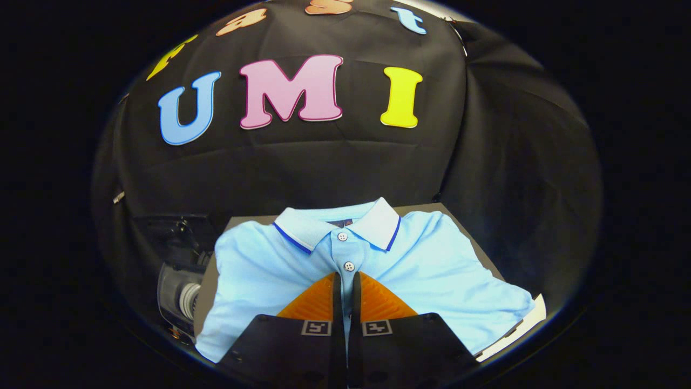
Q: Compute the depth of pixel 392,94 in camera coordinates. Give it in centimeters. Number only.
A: 52.1
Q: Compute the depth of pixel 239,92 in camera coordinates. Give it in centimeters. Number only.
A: 40.2
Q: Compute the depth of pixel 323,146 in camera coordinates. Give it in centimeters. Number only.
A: 60.3
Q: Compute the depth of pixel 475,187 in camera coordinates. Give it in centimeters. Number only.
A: 63.8
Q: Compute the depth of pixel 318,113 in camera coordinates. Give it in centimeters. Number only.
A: 52.9
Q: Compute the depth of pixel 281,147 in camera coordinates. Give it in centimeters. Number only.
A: 57.0
